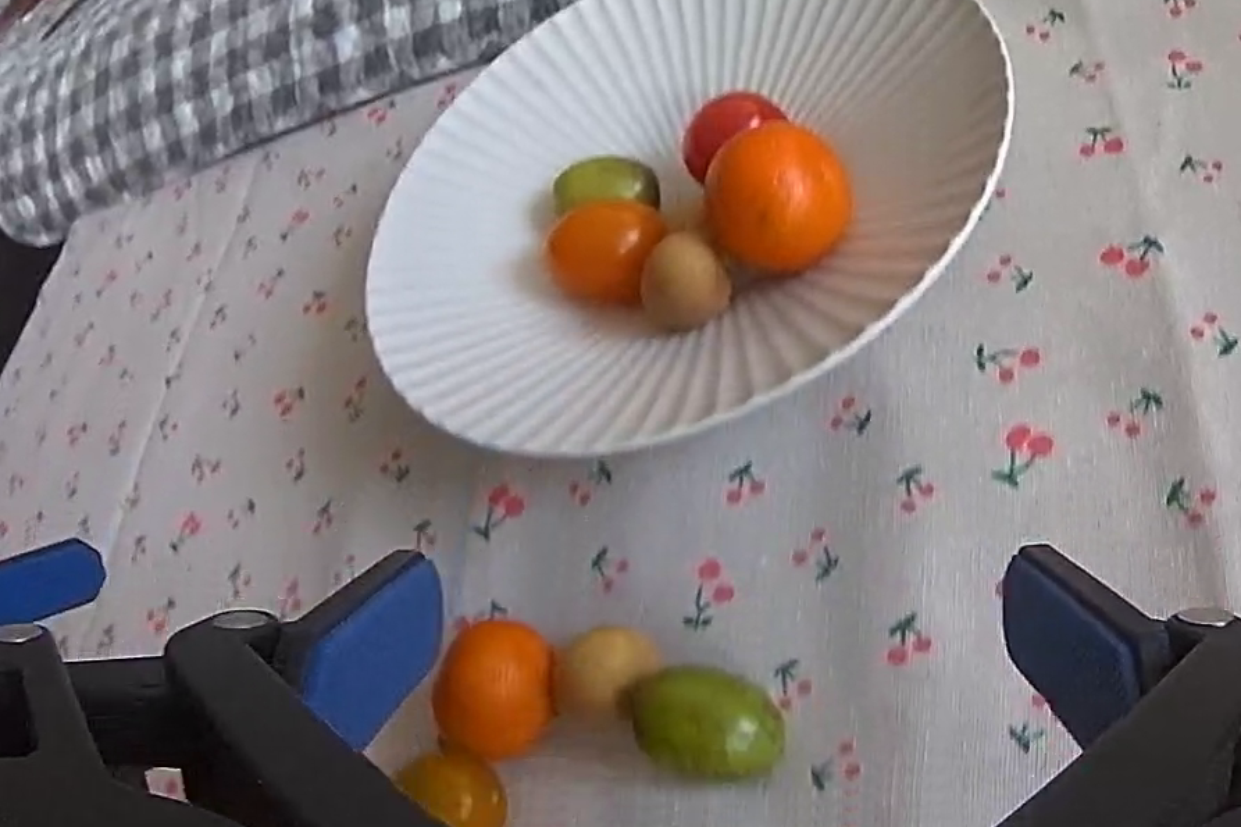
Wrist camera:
Q: How wide does the hand have to open to take the tan round fruit at (602,662)? (Unit: inches) Leave out the unit.
A: 1.0
Q: Wider than 2.2 inches? I mean the orange at (780,198).
A: No.
Q: Range to the white ribbed plate? (Unit: inches) Leave out the unit.
A: 13.1
Q: Which object has the greater depth, the tan round fruit at (602,662) or the orange at (780,198)?
A: orange
